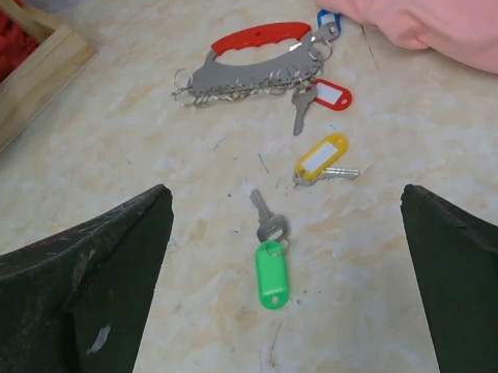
Which fits the blank to make this false, farther from or closer to: 'the green-tagged key at pixel 269,257 is ___ the camera than the curved red grip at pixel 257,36'?
(a) closer to
(b) farther from
Answer:
b
Starting at the yellow-tagged key at pixel 333,146 in the picture, which direction, left or right, leads horizontally to the curved red grip?
(a) left
(b) right
Answer:
a
Suppose the yellow-tagged key at pixel 333,146 gets towed away from the curved red grip. Which side of the yellow-tagged key at pixel 333,146 is at the back, right or left?
(a) left
(b) right
Answer:
a
If this photo were rotated 180 degrees, which would then sit nearer the bottom edge, the green-tagged key at pixel 269,257 or the yellow-tagged key at pixel 333,146?
(a) the green-tagged key
(b) the yellow-tagged key
Answer:
b
If the rule is 'grab the curved red grip unless it is farther from the camera than the green-tagged key at pixel 269,257', should the curved red grip be grabbed?
(a) yes
(b) no
Answer:
b
